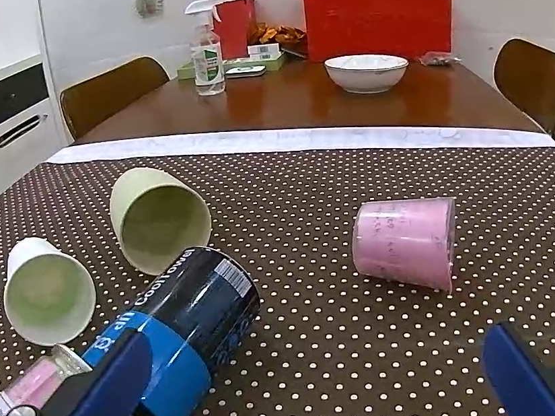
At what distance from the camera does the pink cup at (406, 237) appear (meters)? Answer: The pink cup at (406, 237) appears at a camera distance of 0.273 m.
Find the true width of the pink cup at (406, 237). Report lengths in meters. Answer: Edge to edge, the pink cup at (406, 237) spans 0.071 m.
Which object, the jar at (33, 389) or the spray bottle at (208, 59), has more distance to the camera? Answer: Between the jar at (33, 389) and the spray bottle at (208, 59), the object deeper in the scene is the spray bottle.
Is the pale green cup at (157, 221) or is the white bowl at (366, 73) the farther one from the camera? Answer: As for the pale green cup at (157, 221) and the white bowl at (366, 73), the farther away is the white bowl.
